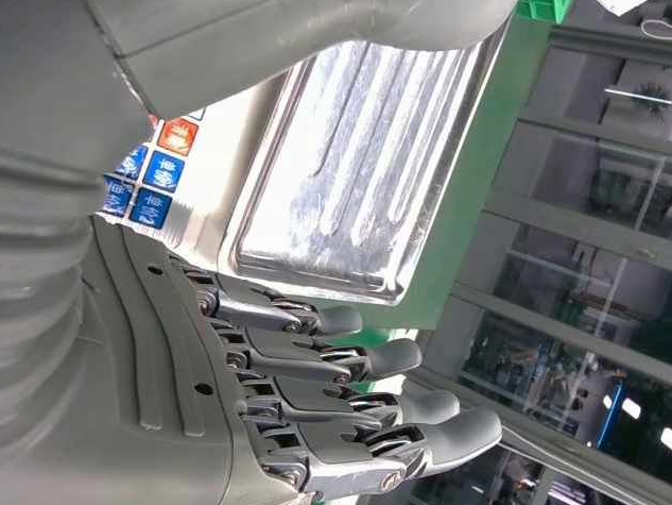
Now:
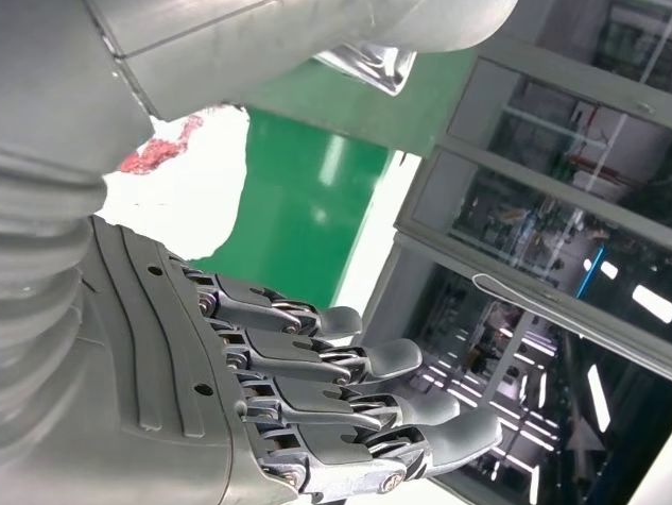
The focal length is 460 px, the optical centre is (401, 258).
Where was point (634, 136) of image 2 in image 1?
[637, 274]
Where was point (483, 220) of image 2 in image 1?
[494, 360]
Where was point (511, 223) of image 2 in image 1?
[522, 364]
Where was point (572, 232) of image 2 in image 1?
[587, 372]
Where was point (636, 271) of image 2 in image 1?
[660, 417]
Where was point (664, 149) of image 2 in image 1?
[668, 286]
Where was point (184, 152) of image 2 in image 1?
hidden
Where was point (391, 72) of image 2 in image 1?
[394, 286]
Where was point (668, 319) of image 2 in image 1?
out of view
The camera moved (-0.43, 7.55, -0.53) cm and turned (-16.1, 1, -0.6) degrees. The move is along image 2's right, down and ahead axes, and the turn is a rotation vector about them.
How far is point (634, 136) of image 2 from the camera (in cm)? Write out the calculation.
Same point in image 1: (637, 274)
Lens distortion: small
With the camera's turn undone = (637, 274) rotated by (16.1, -1, 0.6) degrees = (634, 145)
Parallax in y = 145 - 136 = 9 px, too small to triangulate
Depth by eye ≈ 264.9 cm
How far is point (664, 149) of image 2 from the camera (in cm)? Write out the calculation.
Same point in image 1: (668, 286)
Lens distortion: small
With the camera's turn undone = (668, 286) rotated by (16.1, -1, 0.6) degrees = (663, 158)
Parallax in y = 158 - 149 = 9 px, too small to triangulate
Depth by eye ≈ 259.1 cm
